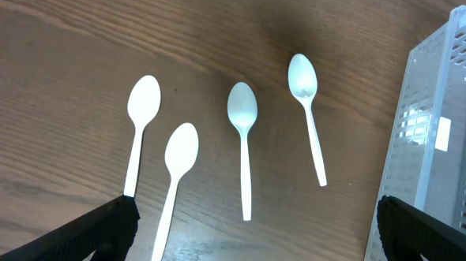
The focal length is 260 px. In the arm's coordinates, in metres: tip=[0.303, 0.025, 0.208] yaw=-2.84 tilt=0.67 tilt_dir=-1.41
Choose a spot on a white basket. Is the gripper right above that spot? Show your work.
White basket: pixel (445, 170)
Where the gripper would land: (232, 183)
Gap right in the picture ≈ 0.278 m
Gap up in the picture ≈ 0.018 m
Picture right, in the arm's axes = (cos(yaw), sin(yaw)) = (cos(-2.84), sin(-2.84)) = (-0.955, -0.297)
Picture up, in the arm's axes = (-sin(yaw), cos(yaw)) = (0.297, -0.955)
Move = gap right × picture right + gap up × picture up = 0.278 × (-0.955, -0.297) + 0.018 × (0.297, -0.955) = (-0.260, -0.100) m
Goal = tip + move = (0.303, 0.025) + (-0.260, -0.100) = (0.043, -0.075) m
Distance to move = √((-0.260)² + (-0.100)²) = 0.279 m
Lined up (within 0.02 m)? 0.279 ≥ 0.02, so no
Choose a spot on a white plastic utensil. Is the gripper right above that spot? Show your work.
White plastic utensil: pixel (302, 80)
Where the gripper would land: (232, 183)
Gap right in the picture ≈ 0.085 m
Gap up in the picture ≈ 0.130 m
Picture right, in the arm's axes = (cos(yaw), sin(yaw)) = (cos(-2.84), sin(-2.84)) = (-0.955, -0.297)
Picture up, in the arm's axes = (-sin(yaw), cos(yaw)) = (0.297, -0.955)
Move = gap right × picture right + gap up × picture up = 0.085 × (-0.955, -0.297) + 0.130 × (0.297, -0.955) = (-0.043, -0.149) m
Goal = tip + move = (0.303, 0.025) + (-0.043, -0.149) = (0.260, -0.124) m
Distance to move = √((-0.043)² + (-0.149)²) = 0.155 m
Lined up (within 0.02 m)? 0.155 ≥ 0.02, so no
